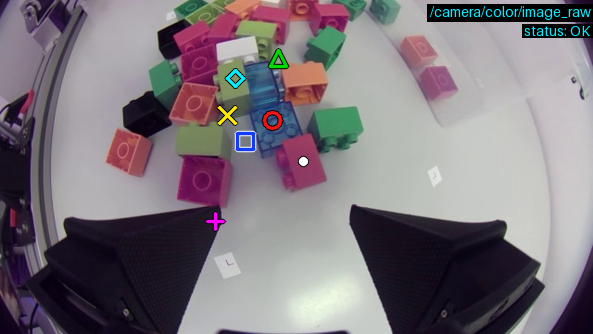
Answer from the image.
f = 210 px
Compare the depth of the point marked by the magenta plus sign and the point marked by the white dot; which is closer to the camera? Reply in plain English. The point marked by the magenta plus sign, it seems.
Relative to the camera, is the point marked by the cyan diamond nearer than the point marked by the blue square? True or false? True.
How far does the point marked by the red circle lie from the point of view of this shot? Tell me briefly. Somewhere near 144 millimetres.
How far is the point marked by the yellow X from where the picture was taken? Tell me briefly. Roughly 163 millimetres.
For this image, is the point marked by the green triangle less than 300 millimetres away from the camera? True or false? True.
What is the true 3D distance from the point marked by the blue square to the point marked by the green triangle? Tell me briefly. Around 84 millimetres, point to point.
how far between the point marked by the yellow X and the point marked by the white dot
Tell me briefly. About 78 millimetres, straight-line.
